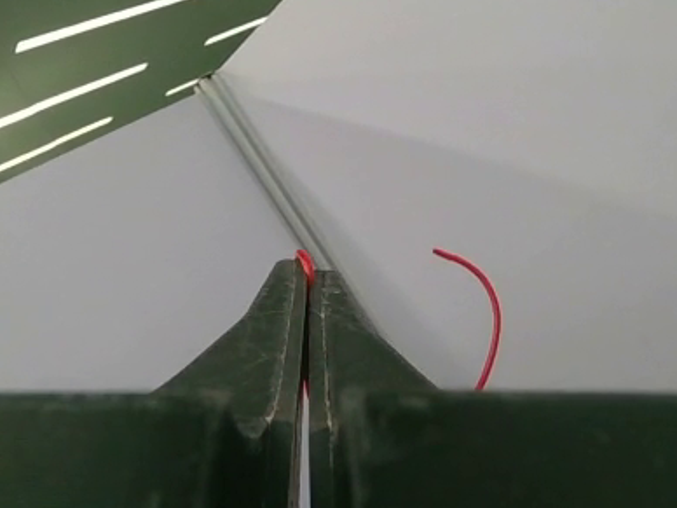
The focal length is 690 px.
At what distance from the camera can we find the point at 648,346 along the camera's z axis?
741mm

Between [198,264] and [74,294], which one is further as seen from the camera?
[198,264]

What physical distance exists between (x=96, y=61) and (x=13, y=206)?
2329mm

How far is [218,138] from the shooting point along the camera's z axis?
1001 millimetres

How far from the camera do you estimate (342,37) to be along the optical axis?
0.82m

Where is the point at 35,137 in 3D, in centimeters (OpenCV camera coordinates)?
(-155.9, -60.2, 343.2)

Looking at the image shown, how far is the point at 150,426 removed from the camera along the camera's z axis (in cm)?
3.4

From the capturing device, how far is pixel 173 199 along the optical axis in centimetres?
93.1

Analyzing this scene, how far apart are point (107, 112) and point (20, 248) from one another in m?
2.43

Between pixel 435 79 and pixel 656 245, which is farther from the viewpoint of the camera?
pixel 435 79

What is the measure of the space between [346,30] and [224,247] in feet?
1.12

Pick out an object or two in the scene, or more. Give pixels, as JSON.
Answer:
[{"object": "red cable", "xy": [304, 260]}]

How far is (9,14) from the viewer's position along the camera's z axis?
10.012 feet

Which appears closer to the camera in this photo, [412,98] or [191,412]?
[191,412]

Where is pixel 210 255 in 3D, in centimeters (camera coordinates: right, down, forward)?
(-17.6, 0.2, 93.7)

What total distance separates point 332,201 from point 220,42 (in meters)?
1.71

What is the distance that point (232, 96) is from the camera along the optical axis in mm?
1015

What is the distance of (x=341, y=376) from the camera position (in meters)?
0.09
